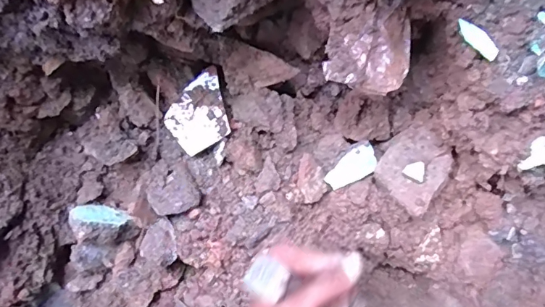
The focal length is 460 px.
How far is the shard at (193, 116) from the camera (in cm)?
44.9
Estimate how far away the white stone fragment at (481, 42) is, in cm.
35.6
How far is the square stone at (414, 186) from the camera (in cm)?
44.2
